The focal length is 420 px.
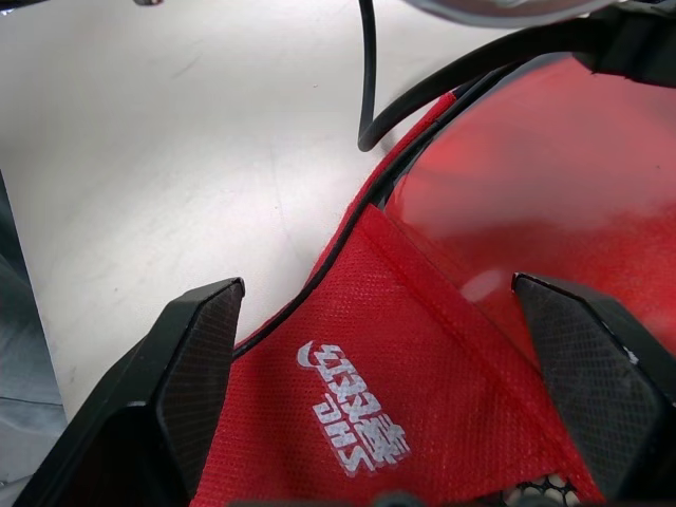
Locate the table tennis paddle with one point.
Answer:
(549, 202)

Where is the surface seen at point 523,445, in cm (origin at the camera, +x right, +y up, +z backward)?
(4.2, -4.2, -9.0)

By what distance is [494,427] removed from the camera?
0.307ft

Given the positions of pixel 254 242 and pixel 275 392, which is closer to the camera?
pixel 275 392

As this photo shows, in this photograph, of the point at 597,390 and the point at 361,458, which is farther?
the point at 361,458

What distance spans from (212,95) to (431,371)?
18.9cm

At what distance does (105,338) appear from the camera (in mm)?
160

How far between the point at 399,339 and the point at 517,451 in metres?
0.037

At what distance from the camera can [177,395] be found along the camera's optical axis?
65 mm

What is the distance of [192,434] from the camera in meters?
0.070

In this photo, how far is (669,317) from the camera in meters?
0.099

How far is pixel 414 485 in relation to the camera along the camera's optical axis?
85 millimetres

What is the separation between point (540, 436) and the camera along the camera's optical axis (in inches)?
3.53

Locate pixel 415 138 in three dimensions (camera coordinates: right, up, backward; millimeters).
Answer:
(31, 42, -152)

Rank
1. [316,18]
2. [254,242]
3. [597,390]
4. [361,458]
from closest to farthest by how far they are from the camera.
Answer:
[597,390] → [361,458] → [254,242] → [316,18]

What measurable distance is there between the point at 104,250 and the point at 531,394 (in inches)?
6.93

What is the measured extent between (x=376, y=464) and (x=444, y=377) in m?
0.026

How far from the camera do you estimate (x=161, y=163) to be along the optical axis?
0.206 m
